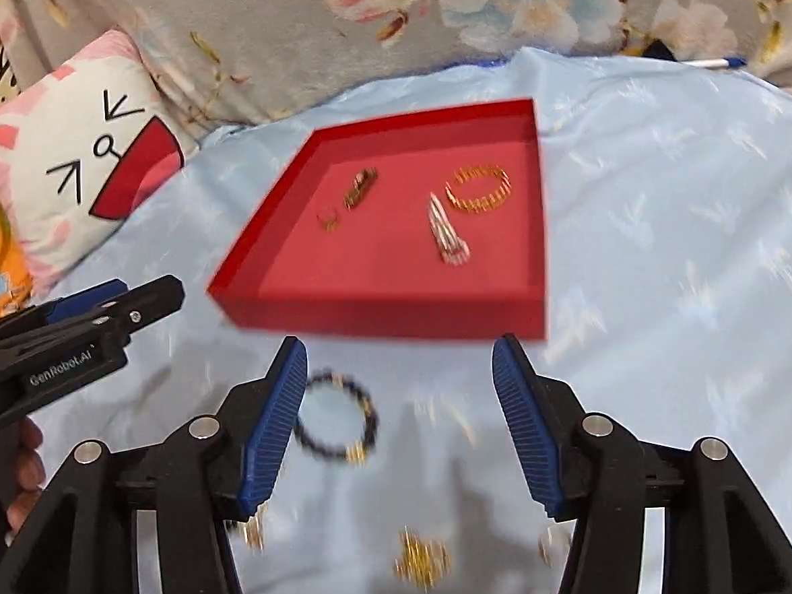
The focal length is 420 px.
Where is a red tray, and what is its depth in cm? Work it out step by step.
Location: (372, 277)
Endpoints: (250, 219), (543, 219)
Apparent size = 543 - 250 = 293 px
Physical size ≈ 25.0 cm
Distance = focal length * physical size / apparent size = 420 * 25.0 / 293 = 35.8 cm
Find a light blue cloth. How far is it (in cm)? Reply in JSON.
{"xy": [743, 280], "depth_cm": 21.5}
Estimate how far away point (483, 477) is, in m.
0.190
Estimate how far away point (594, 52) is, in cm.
45.9
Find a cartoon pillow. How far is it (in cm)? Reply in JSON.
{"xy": [73, 153], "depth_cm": 47.9}
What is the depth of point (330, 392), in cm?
25.6
